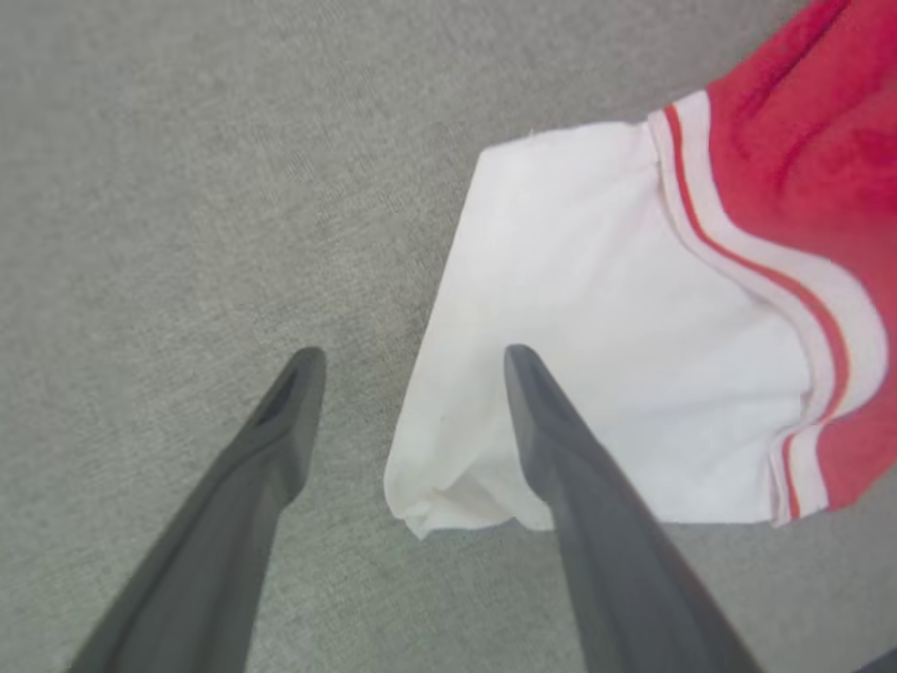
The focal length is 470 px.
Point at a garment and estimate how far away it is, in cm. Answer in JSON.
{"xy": [812, 202], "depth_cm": 13.6}
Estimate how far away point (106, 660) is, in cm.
4.9
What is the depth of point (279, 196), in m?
0.159
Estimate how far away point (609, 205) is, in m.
0.142
